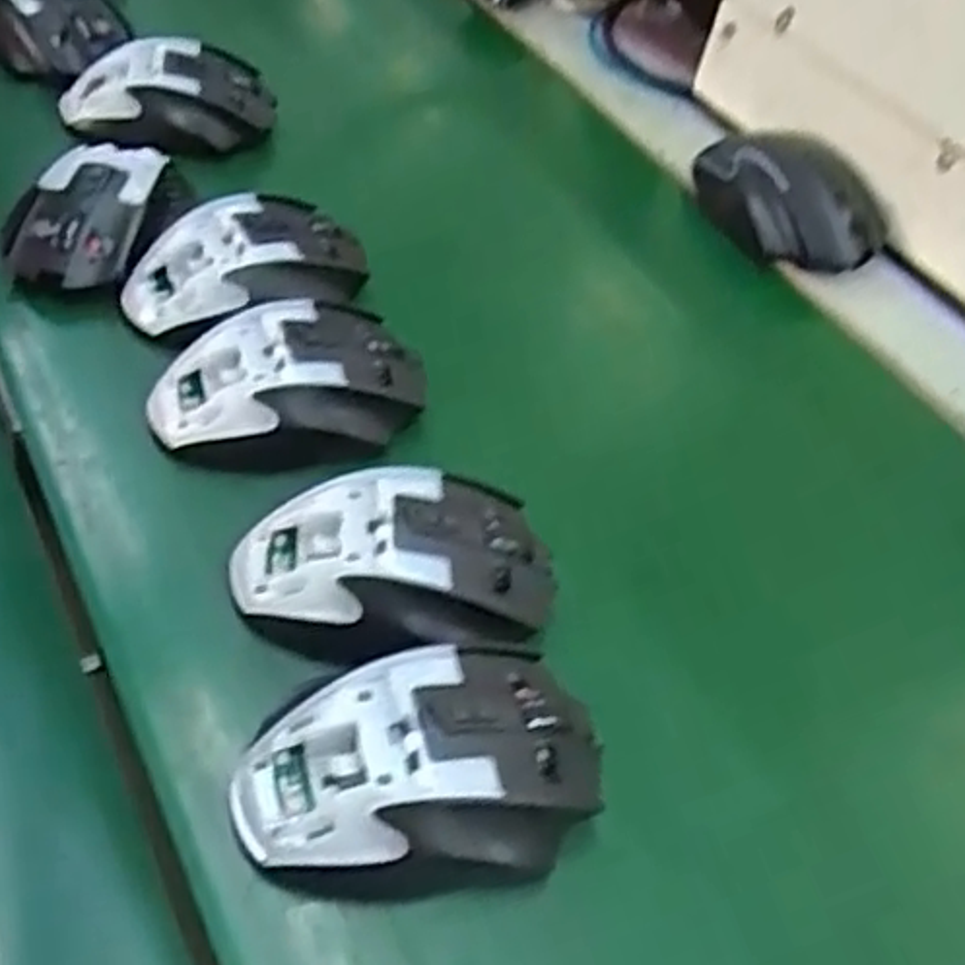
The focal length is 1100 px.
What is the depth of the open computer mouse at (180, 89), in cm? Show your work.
Edge pixels: (61, 95), (272, 129)
Actual span ≈ 12.2 cm
Apparent span = sqrt((272 - 61)^2 + (129 - 95)^2) = 214 px
Depth = focal length * actual span / apparent span = 1100 * 12.2 / 214 = 62.7 cm
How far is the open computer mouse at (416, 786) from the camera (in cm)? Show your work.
Edge pixels: (229, 798), (600, 748)
Actual span ≈ 11.9 cm
Apparent span = sqrt((600 - 229)^2 + (798 - 748)^2) = 374 px
Depth = focal length * actual span / apparent span = 1100 * 11.9 / 374 = 35.0 cm
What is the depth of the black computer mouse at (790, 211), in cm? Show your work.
Edge pixels: (697, 201), (877, 201)
Actual span ≈ 10.0 cm
Apparent span = 877 - 697 = 180 px
Depth = focal length * actual span / apparent span = 1100 * 10.0 / 180 = 61.1 cm
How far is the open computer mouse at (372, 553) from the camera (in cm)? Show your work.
Edge pixels: (228, 588), (548, 553)
Actual span ≈ 11.7 cm
Apparent span = sqrt((548 - 228)^2 + (588 - 553)^2) = 322 px
Depth = focal length * actual span / apparent span = 1100 * 11.7 / 322 = 40.0 cm
